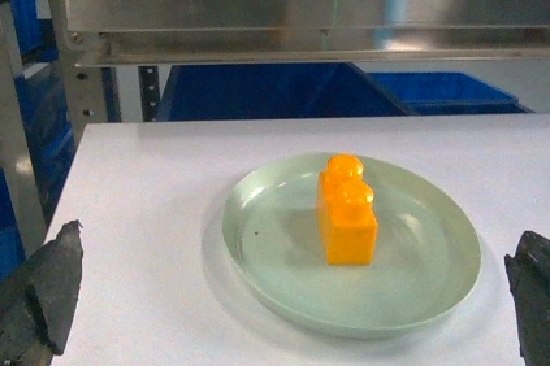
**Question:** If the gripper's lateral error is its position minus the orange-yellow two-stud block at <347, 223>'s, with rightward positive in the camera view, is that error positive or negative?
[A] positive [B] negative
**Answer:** B

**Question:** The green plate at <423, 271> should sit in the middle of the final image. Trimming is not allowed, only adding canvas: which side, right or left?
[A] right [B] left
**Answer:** A

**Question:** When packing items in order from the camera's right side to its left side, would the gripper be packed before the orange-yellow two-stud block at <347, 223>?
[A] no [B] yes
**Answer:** A

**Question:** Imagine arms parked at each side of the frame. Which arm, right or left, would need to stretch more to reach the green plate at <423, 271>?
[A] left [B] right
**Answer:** A

